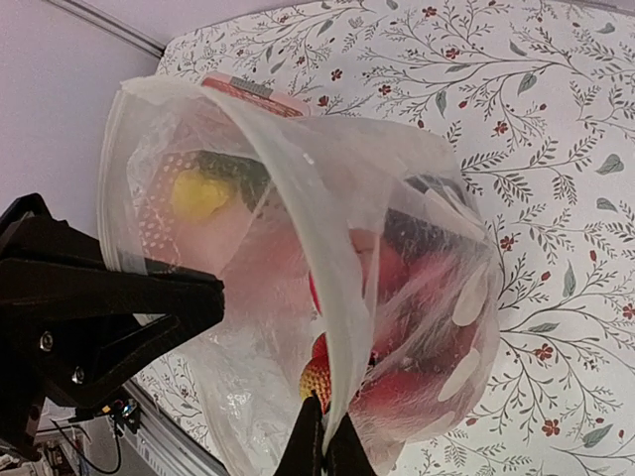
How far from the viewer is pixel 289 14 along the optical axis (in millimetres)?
456

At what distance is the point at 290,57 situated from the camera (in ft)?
1.44

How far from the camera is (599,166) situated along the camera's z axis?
234 mm

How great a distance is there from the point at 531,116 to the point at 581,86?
7.0 cm

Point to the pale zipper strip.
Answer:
[327,289]

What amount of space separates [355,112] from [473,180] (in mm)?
157

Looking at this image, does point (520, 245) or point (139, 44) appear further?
point (139, 44)

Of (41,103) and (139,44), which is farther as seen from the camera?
(139,44)

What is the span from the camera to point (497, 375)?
26.1 cm

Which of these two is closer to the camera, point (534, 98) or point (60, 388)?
point (60, 388)

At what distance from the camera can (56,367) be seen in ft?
0.29

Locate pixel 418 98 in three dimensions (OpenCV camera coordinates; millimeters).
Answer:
(107, -149, 336)

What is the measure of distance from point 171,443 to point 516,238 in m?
0.59

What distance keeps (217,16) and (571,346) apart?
73.4 centimetres

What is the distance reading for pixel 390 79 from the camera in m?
0.35

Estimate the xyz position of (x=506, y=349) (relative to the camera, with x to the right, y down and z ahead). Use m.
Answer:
(0.169, 0.102, 0.261)

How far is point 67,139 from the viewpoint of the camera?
572 mm

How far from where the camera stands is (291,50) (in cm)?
43.9
